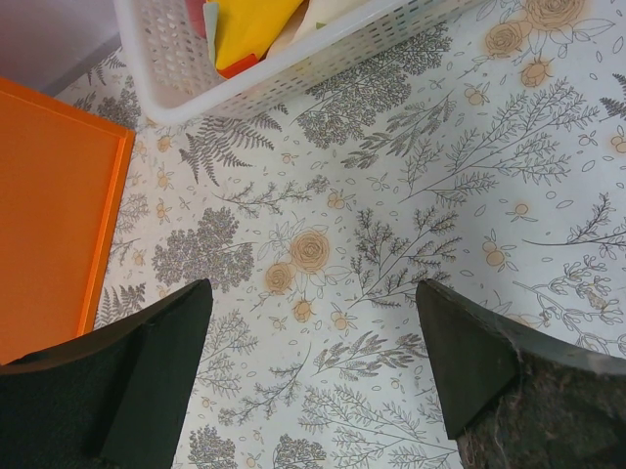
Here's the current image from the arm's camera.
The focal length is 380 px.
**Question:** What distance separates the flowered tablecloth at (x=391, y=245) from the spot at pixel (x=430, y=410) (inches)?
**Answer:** Estimated: 5.4 inches.

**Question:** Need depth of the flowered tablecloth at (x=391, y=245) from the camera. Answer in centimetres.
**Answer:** Somewhere near 32.8 centimetres.

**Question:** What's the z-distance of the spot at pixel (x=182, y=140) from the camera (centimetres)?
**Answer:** It's roughly 42.5 centimetres from the lens.

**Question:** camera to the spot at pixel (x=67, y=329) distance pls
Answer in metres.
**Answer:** Around 0.434 metres.

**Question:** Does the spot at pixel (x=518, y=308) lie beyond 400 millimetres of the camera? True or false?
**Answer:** False

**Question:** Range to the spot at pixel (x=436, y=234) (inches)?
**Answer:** Its depth is about 12.4 inches.

